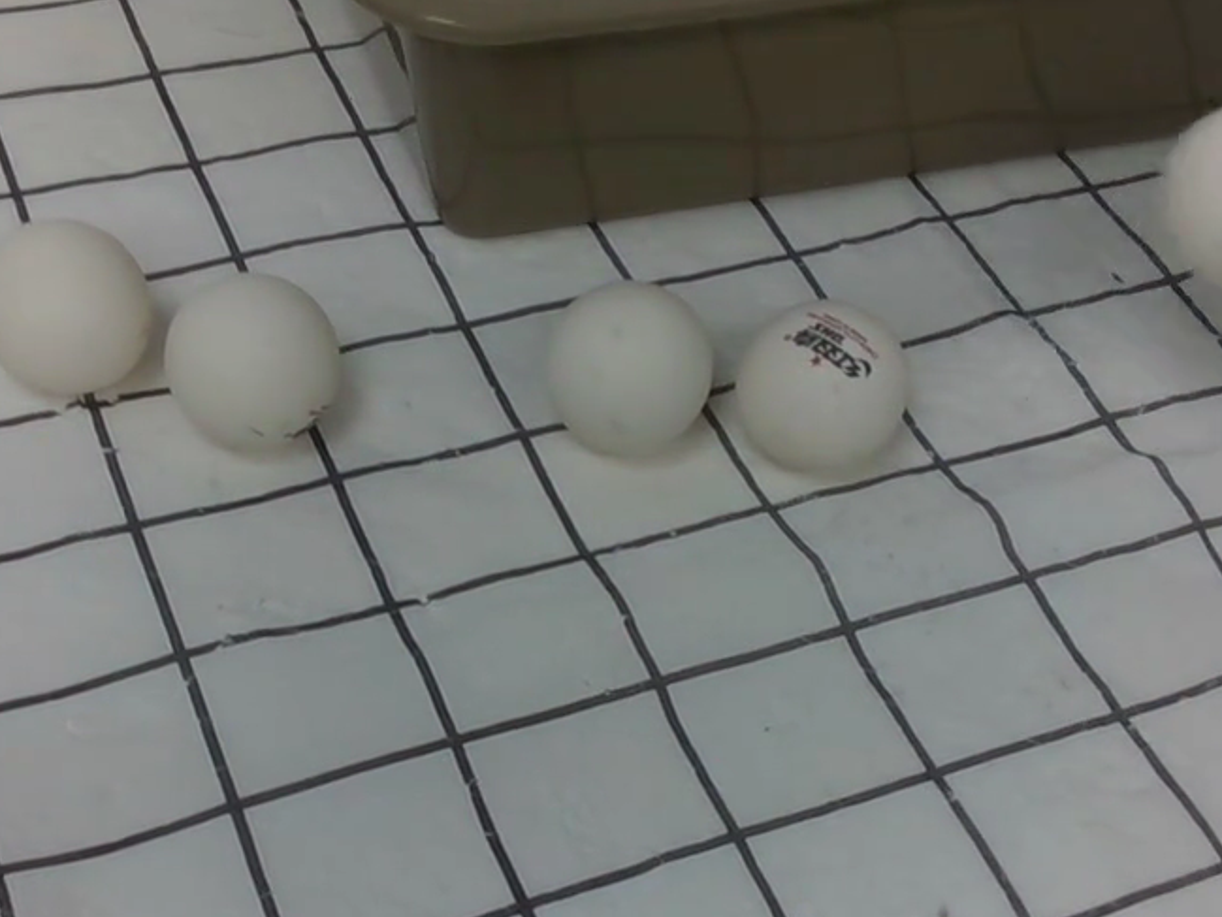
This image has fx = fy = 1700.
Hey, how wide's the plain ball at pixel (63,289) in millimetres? approx. 41 mm
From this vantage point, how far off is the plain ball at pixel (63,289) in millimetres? approx. 393 mm
